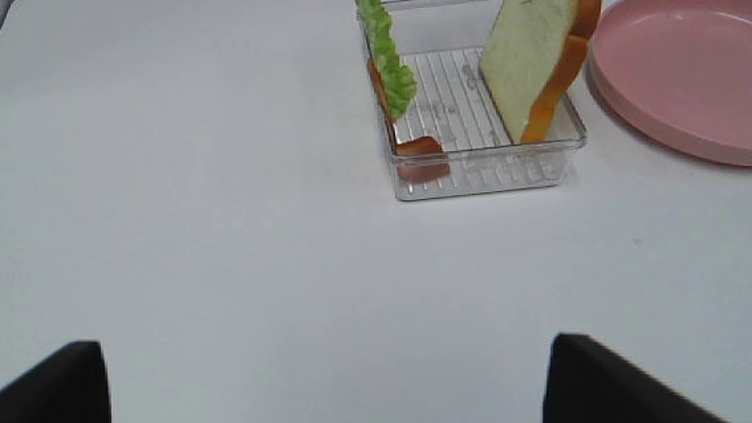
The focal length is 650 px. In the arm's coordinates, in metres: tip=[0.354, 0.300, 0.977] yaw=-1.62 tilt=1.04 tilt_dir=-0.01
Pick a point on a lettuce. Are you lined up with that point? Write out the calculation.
Lettuce: at (399, 84)
Going straight down, the gripper lands: below the image
Error right in the image: about 0.050 m
Error up in the image: about 0.331 m
Image right, in the arm's axes = (cos(yaw), sin(yaw)) = (cos(-1.62), sin(-1.62)) = (-0.049, -0.999)
Image up, in the arm's axes = (-sin(yaw), cos(yaw)) = (0.999, -0.049)
Move = error right * image right + error up * image up = 0.050 * (-0.049, -0.999) + 0.331 * (0.999, -0.049) = (0.328, -0.066) m
Goal = tip + move = (0.354, 0.300) + (0.328, -0.066) = (0.682, 0.234) m
Length of the move = sqrt(0.328^2 + (-0.066)^2) = 0.335 m
Lined up (within 0.02 m)? 0.335 >= 0.02, so no
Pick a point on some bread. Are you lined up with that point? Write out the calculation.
Bread: at (535, 51)
Going straight down, the gripper lands: below the image
Error right in the image: about 0.143 m
Error up in the image: about 0.328 m
Image right, in the arm's axes = (cos(yaw), sin(yaw)) = (cos(-1.62), sin(-1.62)) = (-0.049, -0.999)
Image up, in the arm's axes = (-sin(yaw), cos(yaw)) = (0.999, -0.049)
Move = error right * image right + error up * image up = 0.143 * (-0.049, -0.999) + 0.328 * (0.999, -0.049) = (0.321, -0.159) m
Goal = tip + move = (0.354, 0.300) + (0.321, -0.159) = (0.675, 0.141) m
Length of the move = sqrt(0.321^2 + (-0.159)^2) = 0.358 m
Lined up (within 0.02 m)? 0.358 >= 0.02, so no
